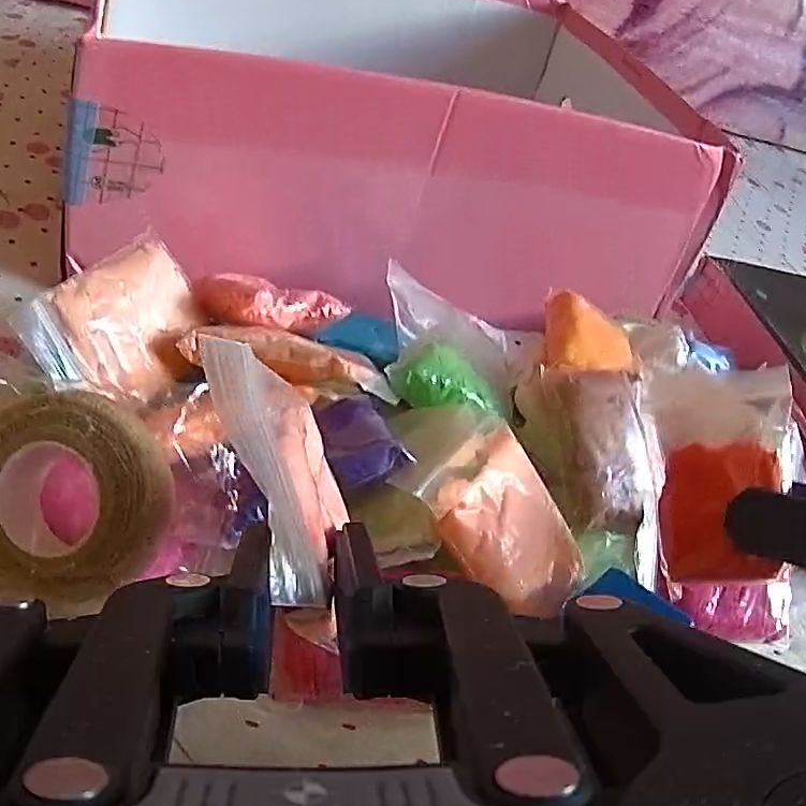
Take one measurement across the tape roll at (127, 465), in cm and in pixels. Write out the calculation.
Real span ≈ 4.8 cm
Edge pixels: (68, 391), (68, 587)
Span in pixels = 587 - 391 = 196 px
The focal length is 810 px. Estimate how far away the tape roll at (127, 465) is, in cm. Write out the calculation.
Distance from the camera = focal length * real span / span in pixels = 810 * 4.8 / 196 = 19.8 cm
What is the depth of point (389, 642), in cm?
9.5
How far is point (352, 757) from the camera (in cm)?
17.7
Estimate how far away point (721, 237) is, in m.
0.49
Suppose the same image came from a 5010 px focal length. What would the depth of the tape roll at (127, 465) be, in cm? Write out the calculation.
Distance from the camera = focal length * real span / span in pixels = 5010 * 4.8 / 196 = 122.7 cm
